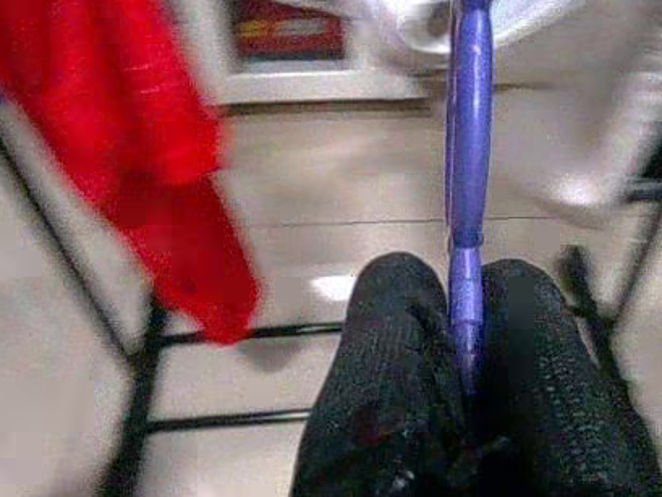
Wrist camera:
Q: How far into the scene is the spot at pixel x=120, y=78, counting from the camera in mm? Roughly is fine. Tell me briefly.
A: The spot at pixel x=120, y=78 sits about 435 mm away.
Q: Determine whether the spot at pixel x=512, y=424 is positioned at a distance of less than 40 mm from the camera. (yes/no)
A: no
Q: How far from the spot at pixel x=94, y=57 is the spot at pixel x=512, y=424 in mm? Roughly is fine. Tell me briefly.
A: About 435 mm.
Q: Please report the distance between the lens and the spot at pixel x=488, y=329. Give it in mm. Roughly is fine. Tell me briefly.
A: Estimated at 79 mm.
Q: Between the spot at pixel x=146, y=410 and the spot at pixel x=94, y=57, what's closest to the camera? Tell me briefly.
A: The spot at pixel x=94, y=57, by the look of it.
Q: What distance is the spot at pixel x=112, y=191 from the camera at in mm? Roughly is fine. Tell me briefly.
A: The spot at pixel x=112, y=191 sits about 537 mm away.
